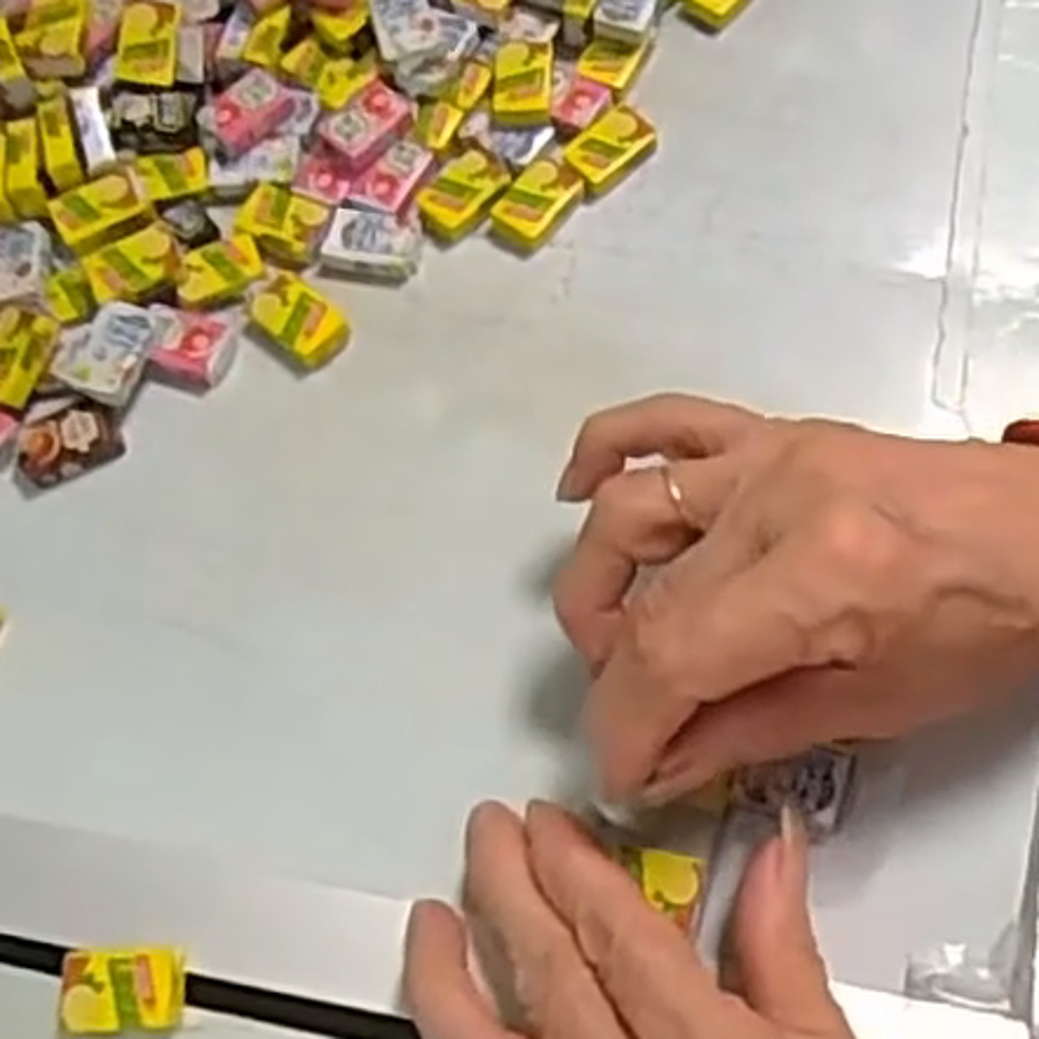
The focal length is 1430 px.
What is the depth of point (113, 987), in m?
0.317
